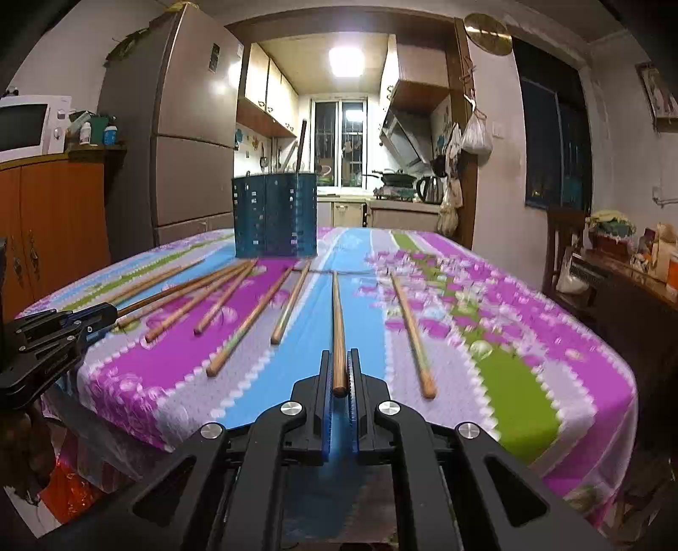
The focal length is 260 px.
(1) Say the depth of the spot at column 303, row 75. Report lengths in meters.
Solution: 2.256 meters
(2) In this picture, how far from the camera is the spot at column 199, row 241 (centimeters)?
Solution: 61.9 centimeters
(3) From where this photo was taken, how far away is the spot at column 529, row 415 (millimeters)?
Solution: 99 millimeters
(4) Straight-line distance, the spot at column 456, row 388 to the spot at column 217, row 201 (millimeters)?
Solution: 1259 millimeters
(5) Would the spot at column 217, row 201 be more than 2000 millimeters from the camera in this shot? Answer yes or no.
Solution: no
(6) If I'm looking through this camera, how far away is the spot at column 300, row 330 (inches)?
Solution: 7.8 inches
